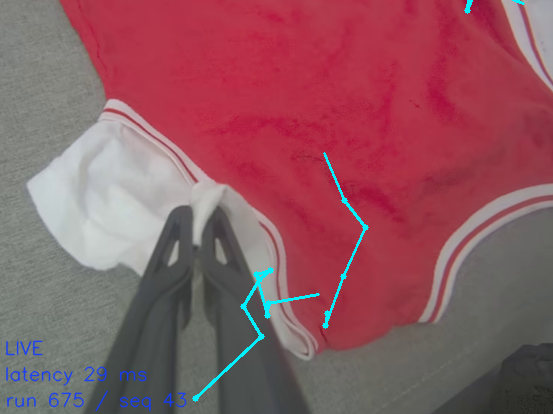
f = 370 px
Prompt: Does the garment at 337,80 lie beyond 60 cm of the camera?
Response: No

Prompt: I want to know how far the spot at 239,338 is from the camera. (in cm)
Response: Approx. 6.6 cm

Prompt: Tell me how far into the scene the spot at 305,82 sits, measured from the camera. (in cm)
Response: Approx. 23.9 cm

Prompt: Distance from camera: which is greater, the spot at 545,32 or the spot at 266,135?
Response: The spot at 545,32

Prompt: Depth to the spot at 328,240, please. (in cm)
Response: Approx. 20.0 cm

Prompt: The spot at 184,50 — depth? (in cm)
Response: Approx. 22.7 cm

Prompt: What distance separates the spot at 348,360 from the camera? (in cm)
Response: Approx. 19.8 cm

